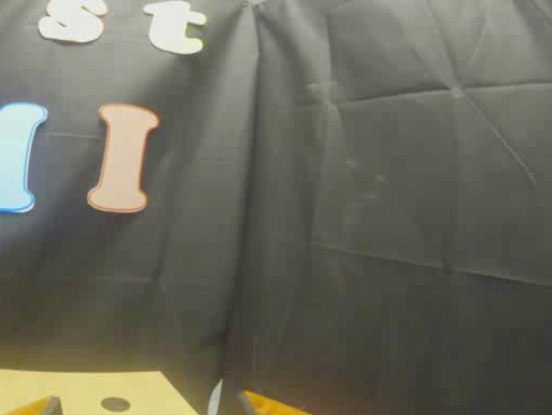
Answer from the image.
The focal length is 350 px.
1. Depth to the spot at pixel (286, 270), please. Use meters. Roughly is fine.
0.64 meters
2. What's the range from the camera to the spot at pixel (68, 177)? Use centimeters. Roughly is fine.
52 centimeters
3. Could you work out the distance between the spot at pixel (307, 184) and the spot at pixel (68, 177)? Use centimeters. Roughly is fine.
43 centimeters
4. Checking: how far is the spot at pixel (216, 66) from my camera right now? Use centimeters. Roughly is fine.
68 centimeters
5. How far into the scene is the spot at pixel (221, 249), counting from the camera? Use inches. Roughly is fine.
27 inches
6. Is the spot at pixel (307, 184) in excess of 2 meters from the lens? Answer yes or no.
no
